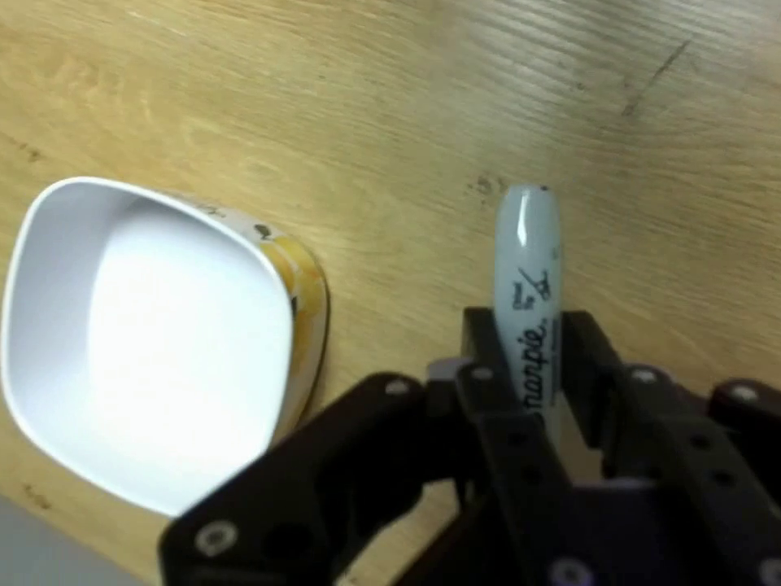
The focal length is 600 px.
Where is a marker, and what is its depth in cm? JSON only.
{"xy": [528, 241], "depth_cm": 15.9}
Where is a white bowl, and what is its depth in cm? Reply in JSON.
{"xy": [152, 389], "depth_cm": 39.5}
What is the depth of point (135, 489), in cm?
34.4
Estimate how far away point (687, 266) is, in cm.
30.1
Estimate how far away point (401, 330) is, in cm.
34.6
